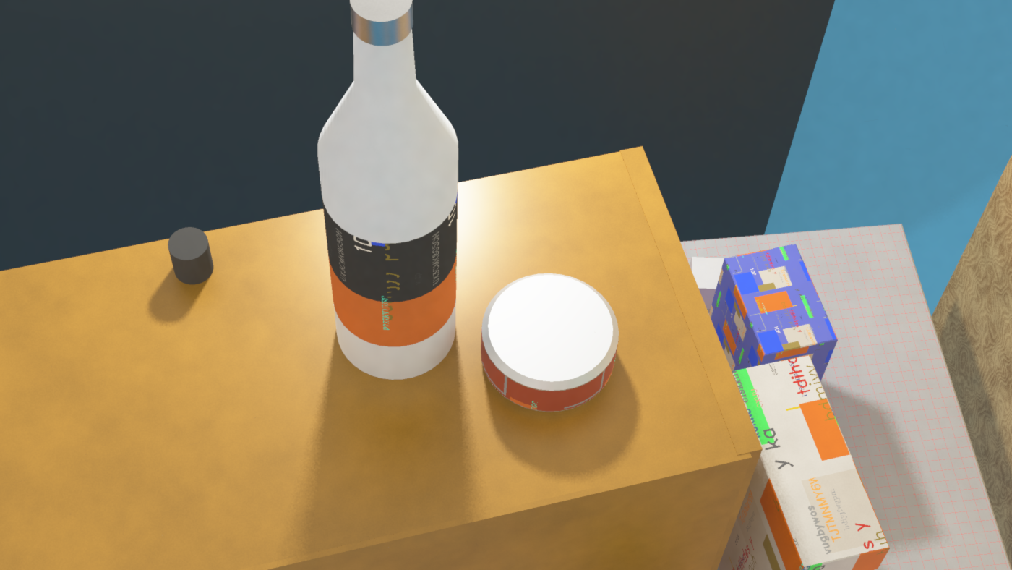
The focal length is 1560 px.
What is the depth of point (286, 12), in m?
1.553
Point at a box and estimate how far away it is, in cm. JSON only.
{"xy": [800, 481], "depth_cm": 109.2}
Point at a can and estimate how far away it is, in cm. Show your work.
Pixel: (549, 342)
Edge pixels: (542, 411), (555, 274)
Size in the image = √((555 − 542)² + (411 − 274)²) = 138 px
True size ≈ 8.8 cm
Depth = focal length × true size / size in the image = 1560 × 8.8 / 138 = 99.5 cm
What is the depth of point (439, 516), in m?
0.927
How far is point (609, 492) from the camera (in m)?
0.943
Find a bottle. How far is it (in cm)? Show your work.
Pixel: (389, 204)
Edge pixels: (322, 189), (457, 189)
Size in the image = 457 − 322 = 135 px
True size ≈ 7.3 cm
Depth = focal length × true size / size in the image = 1560 × 7.3 / 135 = 84.4 cm
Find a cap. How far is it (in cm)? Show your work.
Pixel: (191, 255)
Edge pixels: (184, 228), (197, 283)
Size in the image = √((197 − 184)² + (283 − 228)²) = 57 px
True size ≈ 3.7 cm
Depth = focal length × true size / size in the image = 1560 × 3.7 / 57 = 101.3 cm
